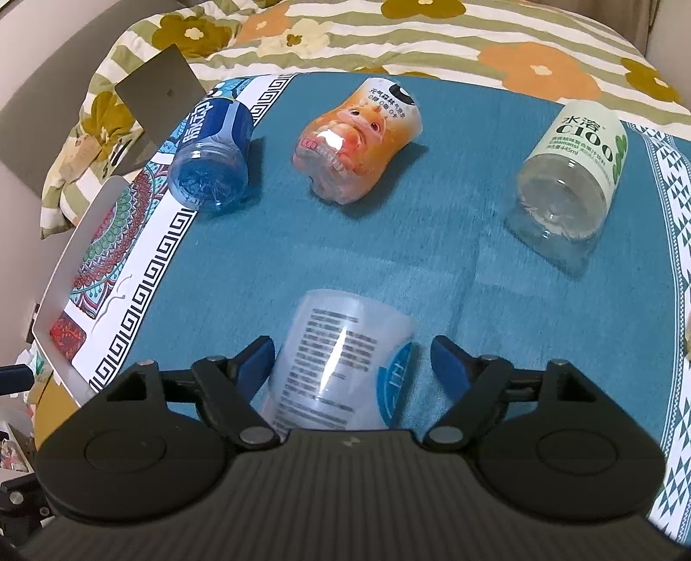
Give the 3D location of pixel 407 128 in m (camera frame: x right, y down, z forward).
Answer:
(0.041, -0.096, 0.210)

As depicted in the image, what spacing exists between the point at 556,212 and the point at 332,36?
89.7 cm

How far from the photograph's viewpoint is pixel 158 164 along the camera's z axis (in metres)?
0.32

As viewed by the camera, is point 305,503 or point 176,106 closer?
point 305,503

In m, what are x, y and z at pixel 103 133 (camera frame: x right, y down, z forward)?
(-0.820, -0.440, 0.780)

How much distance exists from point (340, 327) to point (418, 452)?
0.07 metres

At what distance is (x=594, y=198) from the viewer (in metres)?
0.14

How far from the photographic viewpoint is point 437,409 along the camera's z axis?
159 mm

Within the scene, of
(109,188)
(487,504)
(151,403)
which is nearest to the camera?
(487,504)

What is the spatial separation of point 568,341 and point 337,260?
0.519 feet

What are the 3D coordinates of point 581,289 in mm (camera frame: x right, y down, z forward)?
(149, 16, 167)

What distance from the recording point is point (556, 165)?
148 mm

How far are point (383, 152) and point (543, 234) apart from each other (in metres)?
0.12

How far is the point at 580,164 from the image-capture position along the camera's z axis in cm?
13.6

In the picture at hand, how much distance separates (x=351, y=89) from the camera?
302 millimetres

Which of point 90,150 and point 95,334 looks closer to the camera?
point 95,334

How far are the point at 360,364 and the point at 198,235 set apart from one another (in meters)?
0.20

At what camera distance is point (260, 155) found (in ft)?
0.92

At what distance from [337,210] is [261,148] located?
113 millimetres

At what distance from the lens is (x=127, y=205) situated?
294mm

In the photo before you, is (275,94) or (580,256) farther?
(275,94)

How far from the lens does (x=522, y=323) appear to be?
16.9 cm

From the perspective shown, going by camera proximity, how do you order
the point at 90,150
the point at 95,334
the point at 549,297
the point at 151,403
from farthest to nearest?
the point at 90,150
the point at 95,334
the point at 549,297
the point at 151,403
